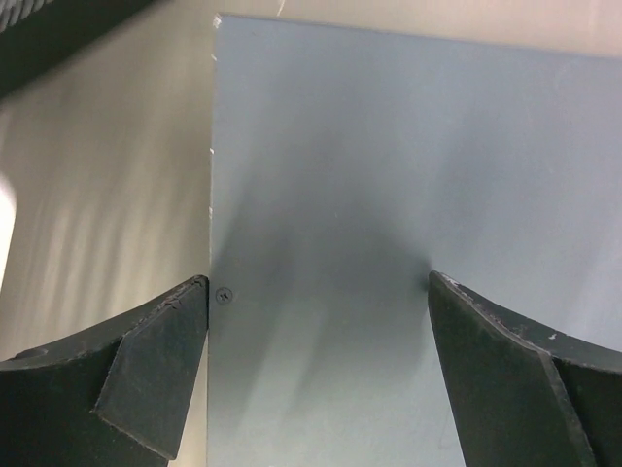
<question>What's the z-distance of the point at (288, 428) from the camera? (in millimeters) Digits only.</question>
<answer>164</answer>
<question>Checking: how far is the point at (380, 367) from the point at (252, 330)? (in millimeters) Digits only.</question>
<answer>58</answer>
<question>Let me know whether the point at (565, 447) is farther from the camera than 50 millimeters. Reply YES or NO.</question>
<answer>YES</answer>
<question>Give the depth of the point at (380, 367) relative to the camera. (in millimeters) Digits only.</question>
<answer>166</answer>
<question>Can you estimate how far the point at (565, 447) is from the point at (234, 380)? (in millimeters) Digits only.</question>
<answer>124</answer>
<question>please estimate depth for the point at (252, 330)
(in millimeters) Digits only.</question>
<answer>160</answer>
<question>How far into the scene is the point at (155, 83), counting from the camera? (in millimeters) Digits only.</question>
<answer>169</answer>
<question>How far into the scene is the point at (234, 380), counting from the camera? (in millimeters) Digits only.</question>
<answer>160</answer>
